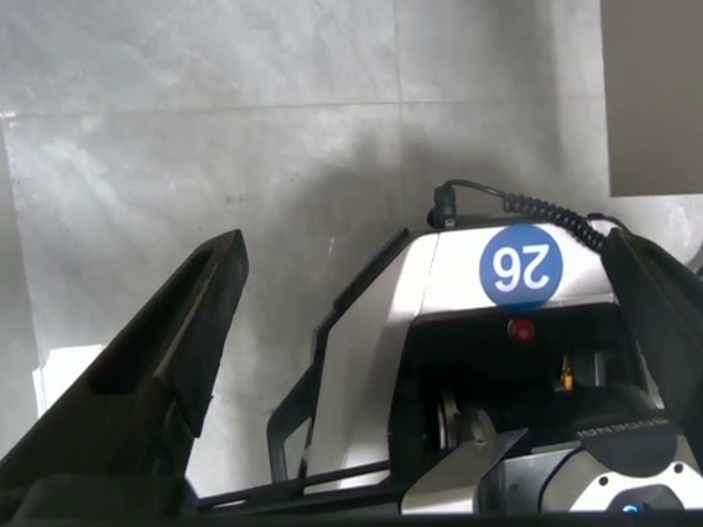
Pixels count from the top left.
Give the depth of pixel column 62, row 107 relative to the camera. I need it in inches.
27 inches
Give the depth of pixel column 529, row 28 relative to the camera. I need it in inches.
28 inches
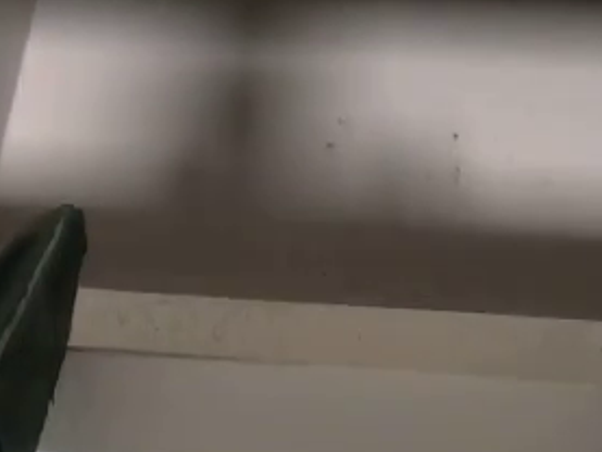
Give the depth of pixel column 148, row 433 relative to the camera. I need it in inches.
5 inches
Give the depth of pixel column 474, row 142 relative to the camera. I need it in inches.
13 inches
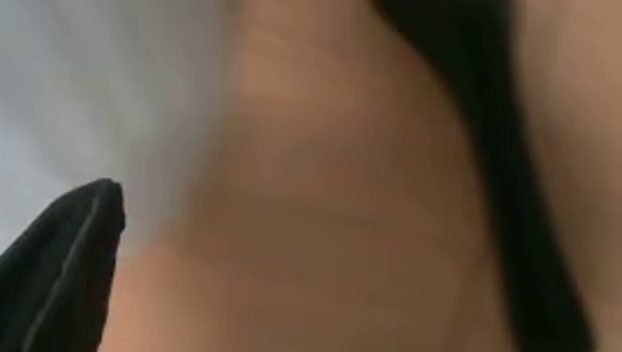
Give the depth of pixel column 516, row 239 relative to the camera. I need it in inches.
9 inches
Give the depth of pixel column 583, row 202 relative to the camera. I need it in inches.
9 inches
